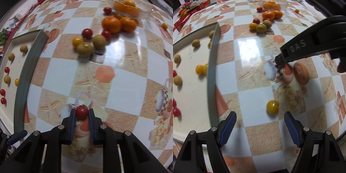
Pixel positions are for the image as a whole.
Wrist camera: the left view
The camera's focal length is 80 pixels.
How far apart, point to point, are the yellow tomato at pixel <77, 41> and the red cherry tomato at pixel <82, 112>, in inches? Approximately 4.6 in.
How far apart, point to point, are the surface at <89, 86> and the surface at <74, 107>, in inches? Approximately 1.7 in.
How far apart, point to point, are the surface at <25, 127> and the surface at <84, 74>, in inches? Approximately 8.1 in.
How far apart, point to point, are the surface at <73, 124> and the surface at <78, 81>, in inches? Approximately 2.9 in.
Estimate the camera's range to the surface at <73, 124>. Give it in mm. Estimated at 90 mm.
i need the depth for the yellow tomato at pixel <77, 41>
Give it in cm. Approximately 12.9 cm.
